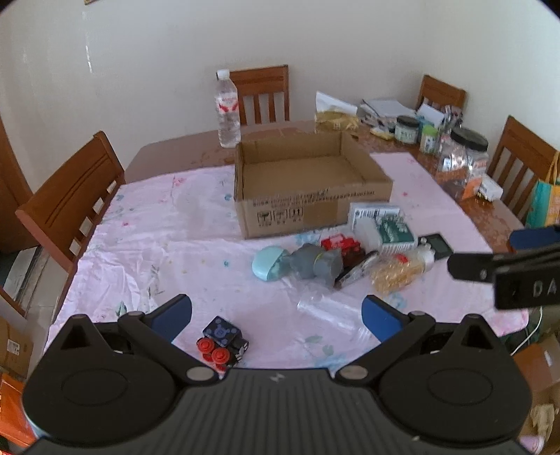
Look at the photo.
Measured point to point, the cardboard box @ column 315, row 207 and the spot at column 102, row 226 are 43.1 cm apart.
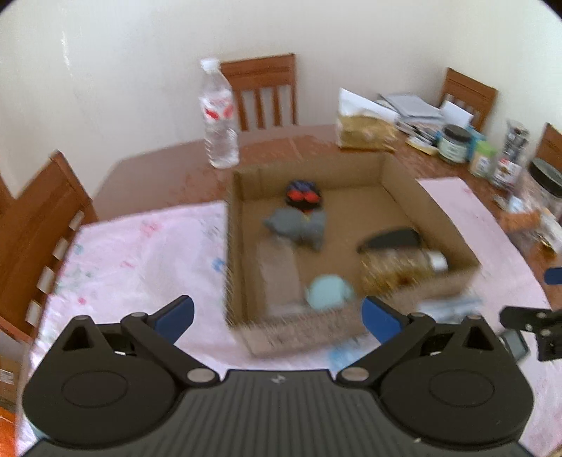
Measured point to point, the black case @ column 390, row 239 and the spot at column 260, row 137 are 42.8 cm apart.
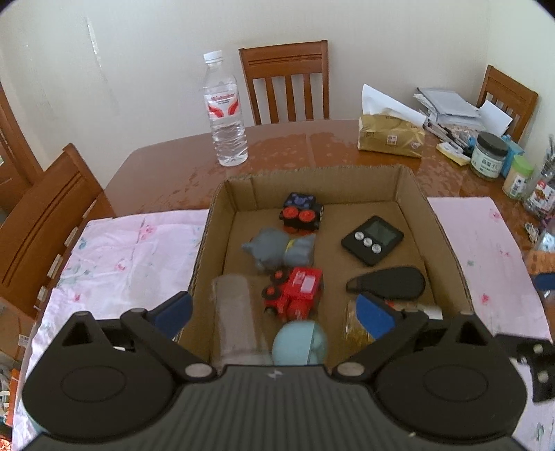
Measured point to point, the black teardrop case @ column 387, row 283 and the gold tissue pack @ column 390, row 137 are 30.7 cm apart.
